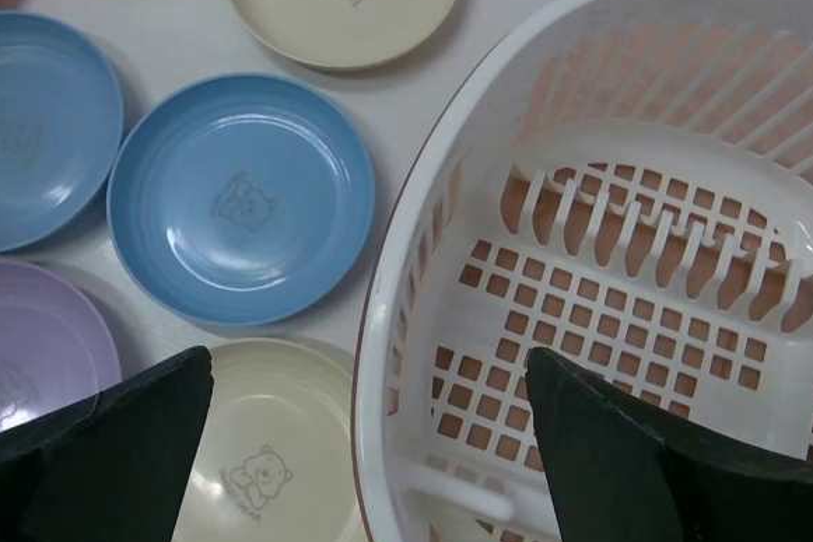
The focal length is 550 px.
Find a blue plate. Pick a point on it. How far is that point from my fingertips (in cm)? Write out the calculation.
Where the fingertips would meet: at (366, 358), depth ≈ 14.9 cm
Blue plate: at (25, 102), depth ≈ 44.2 cm
Ahead = object depth − fingertip depth = 44.2 − 14.9 = 29.3 cm
Right of the fingertips ≈ -28.8 cm
Down from the fingertips ≈ -17.0 cm
Distance = √(ahead² + right² + down²) = √(29.3² + (-28.8)² + (-17.0)²) = 44.5 cm
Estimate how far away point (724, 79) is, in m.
0.36
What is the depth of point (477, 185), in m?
0.38
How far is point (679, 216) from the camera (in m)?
0.43
